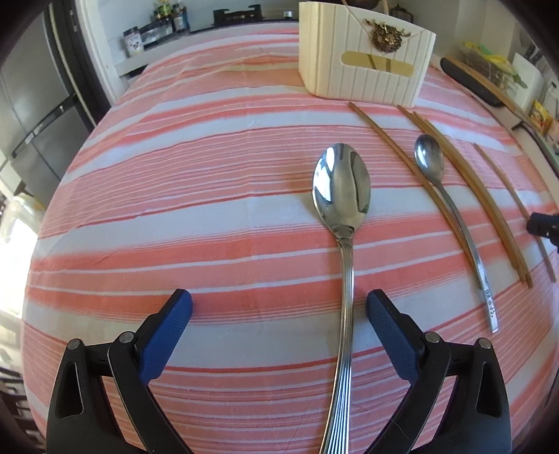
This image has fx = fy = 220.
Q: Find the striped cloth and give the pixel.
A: (175, 196)
